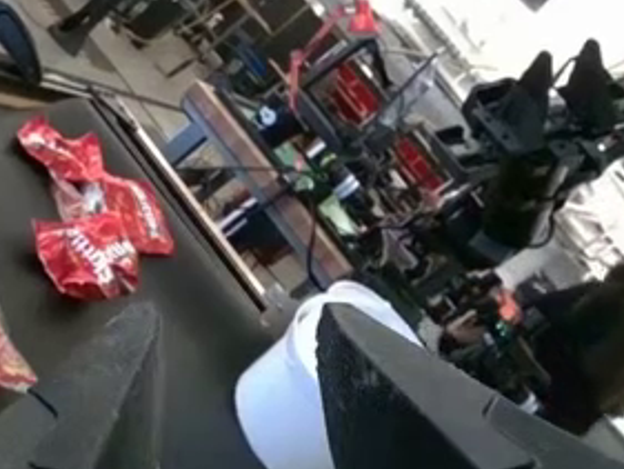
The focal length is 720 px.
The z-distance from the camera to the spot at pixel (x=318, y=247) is 6 feet.
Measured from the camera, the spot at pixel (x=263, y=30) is 15 feet away.
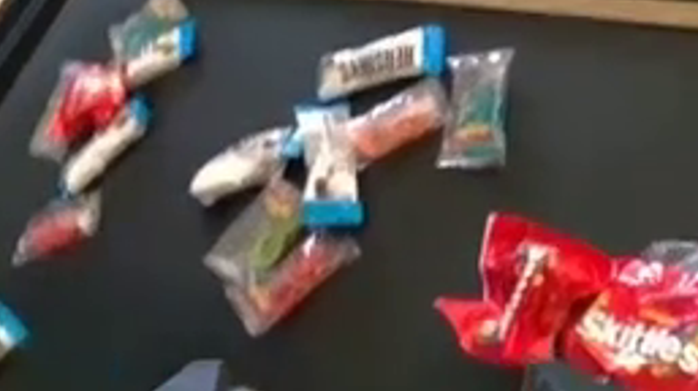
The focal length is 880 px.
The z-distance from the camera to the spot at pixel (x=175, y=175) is 2 feet.
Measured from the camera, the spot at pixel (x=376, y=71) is 2 feet away.
